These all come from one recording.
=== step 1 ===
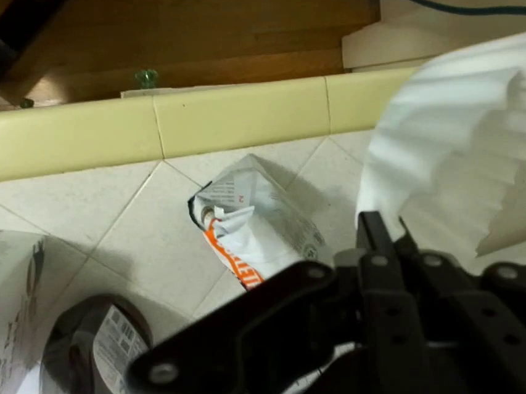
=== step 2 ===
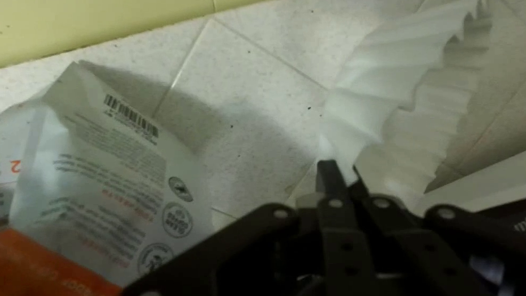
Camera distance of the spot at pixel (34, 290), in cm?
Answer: 10.9 centimeters
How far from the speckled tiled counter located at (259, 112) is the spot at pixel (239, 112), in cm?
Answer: 1.3 centimeters
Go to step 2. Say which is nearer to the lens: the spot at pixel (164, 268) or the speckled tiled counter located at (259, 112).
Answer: the spot at pixel (164, 268)
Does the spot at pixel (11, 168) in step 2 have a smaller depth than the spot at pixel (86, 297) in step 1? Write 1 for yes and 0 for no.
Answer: 1
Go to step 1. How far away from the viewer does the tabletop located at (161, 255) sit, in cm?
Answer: 42.8 centimeters
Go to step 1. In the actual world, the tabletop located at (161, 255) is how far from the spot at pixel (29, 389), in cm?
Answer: 17.1 centimeters
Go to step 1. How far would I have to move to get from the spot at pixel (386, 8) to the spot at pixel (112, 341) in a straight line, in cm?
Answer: 114.4 centimeters
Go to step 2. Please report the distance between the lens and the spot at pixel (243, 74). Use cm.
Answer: 24.1 centimeters
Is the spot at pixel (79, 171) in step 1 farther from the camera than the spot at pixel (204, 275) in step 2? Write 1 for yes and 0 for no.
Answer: 1
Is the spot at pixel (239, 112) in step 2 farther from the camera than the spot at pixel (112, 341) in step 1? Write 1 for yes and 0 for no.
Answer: 0
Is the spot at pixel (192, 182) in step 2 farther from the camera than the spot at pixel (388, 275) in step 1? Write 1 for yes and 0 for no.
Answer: 1
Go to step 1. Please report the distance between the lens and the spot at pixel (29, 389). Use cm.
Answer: 43.3 centimeters
